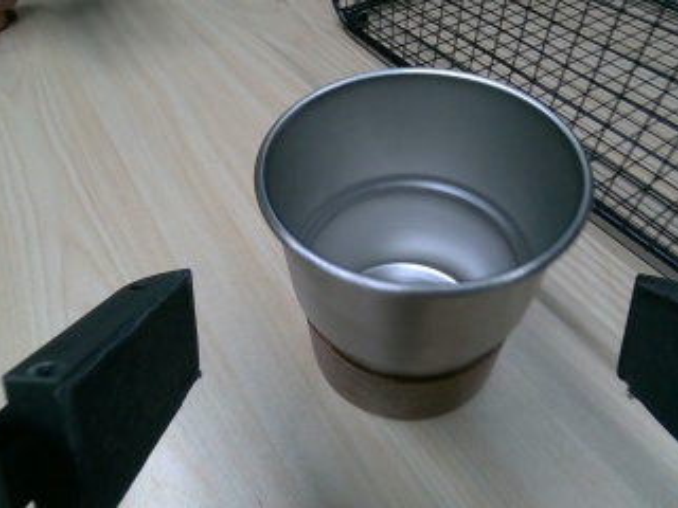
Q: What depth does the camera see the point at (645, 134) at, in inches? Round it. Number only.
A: 9
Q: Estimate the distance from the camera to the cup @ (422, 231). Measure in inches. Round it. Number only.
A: 7
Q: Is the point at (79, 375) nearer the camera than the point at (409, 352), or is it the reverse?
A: point at (79, 375)
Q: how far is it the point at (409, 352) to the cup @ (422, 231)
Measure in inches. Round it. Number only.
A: 3
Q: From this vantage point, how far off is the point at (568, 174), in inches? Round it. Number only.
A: 4
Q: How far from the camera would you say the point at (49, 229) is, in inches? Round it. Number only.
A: 9
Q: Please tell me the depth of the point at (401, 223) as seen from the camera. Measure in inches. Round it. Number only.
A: 7
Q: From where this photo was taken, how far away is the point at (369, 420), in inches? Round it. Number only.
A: 6
